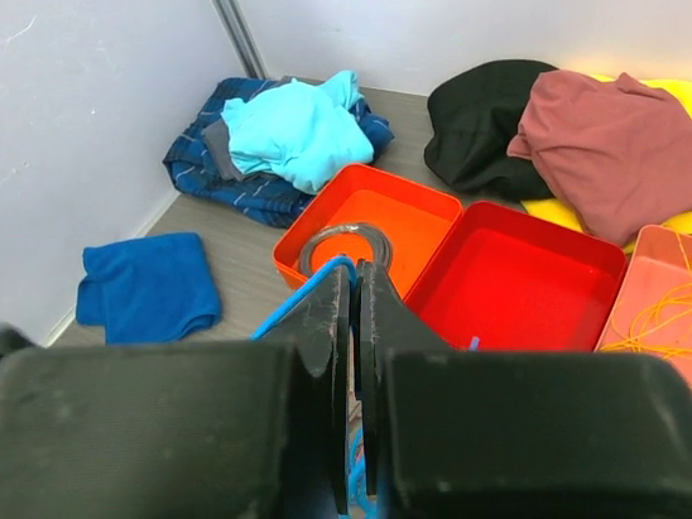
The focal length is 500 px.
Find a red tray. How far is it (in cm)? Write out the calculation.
Location: (513, 279)
Opposite edges: (432, 259), (605, 321)
Size in pixels = sqrt((605 - 432)^2 + (321 - 259)^2) = 184 px
Physical size: about 19.7 cm
Distance = focal length * physical size / size in pixels = 500 * 19.7 / 184 = 53.5 cm
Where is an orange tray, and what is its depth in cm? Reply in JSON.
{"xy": [414, 215], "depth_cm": 67.2}
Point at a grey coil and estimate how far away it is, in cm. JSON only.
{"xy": [379, 241], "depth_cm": 64.8}
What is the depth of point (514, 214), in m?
0.58
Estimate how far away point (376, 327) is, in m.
0.09
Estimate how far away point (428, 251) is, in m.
0.63
